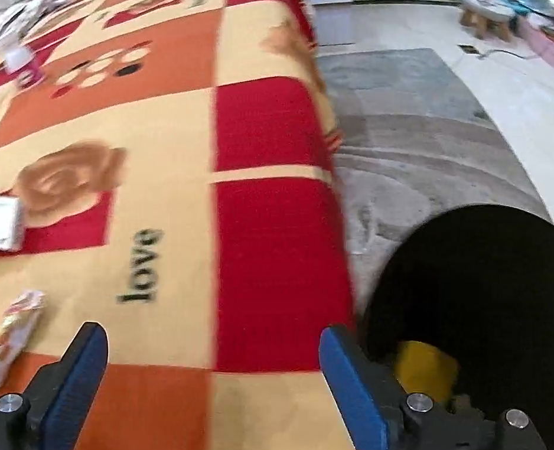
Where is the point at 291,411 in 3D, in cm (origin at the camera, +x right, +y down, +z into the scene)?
(1.0, 8.9, 16.0)

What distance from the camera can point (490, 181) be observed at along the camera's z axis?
841mm

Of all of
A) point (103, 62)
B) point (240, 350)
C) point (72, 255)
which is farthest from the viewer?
point (103, 62)

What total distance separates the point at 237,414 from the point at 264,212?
12.5 cm

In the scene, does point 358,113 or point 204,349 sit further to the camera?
point 358,113

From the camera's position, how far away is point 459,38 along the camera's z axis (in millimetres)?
1345

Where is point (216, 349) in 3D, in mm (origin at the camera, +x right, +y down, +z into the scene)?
(-30, 65, 182)

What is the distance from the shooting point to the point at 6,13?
1160 mm

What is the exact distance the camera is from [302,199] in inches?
9.45

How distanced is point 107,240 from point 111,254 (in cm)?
1.4

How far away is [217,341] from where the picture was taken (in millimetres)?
185

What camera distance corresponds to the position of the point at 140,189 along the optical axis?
0.264m

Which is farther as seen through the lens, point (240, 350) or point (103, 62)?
point (103, 62)

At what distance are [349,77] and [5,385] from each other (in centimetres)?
126.4

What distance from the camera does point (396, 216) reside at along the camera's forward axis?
0.816 m

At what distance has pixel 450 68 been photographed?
1182 mm

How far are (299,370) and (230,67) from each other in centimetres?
30.9

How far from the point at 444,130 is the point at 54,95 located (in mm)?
983

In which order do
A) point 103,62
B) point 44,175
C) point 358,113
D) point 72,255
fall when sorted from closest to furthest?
point 72,255 < point 44,175 < point 103,62 < point 358,113

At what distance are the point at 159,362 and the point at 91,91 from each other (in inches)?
14.02

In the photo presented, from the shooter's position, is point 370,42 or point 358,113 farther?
point 370,42

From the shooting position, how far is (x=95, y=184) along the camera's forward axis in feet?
0.907

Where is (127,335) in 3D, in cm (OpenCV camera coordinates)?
(-8.5, 6.4, 19.2)
